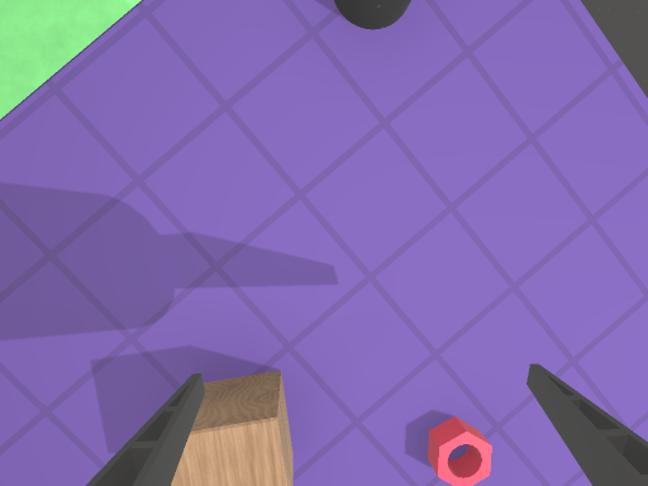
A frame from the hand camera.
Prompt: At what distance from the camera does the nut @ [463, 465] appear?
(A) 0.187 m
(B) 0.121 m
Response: A

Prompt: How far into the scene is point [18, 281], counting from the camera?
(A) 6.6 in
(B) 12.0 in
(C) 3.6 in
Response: A

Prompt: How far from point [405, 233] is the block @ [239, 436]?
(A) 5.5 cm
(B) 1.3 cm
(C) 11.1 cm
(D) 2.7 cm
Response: C

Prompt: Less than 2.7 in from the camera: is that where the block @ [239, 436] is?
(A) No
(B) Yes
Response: A

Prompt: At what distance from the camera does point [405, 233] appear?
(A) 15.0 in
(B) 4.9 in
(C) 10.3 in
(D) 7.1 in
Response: D

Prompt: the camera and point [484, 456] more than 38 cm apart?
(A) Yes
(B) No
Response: B

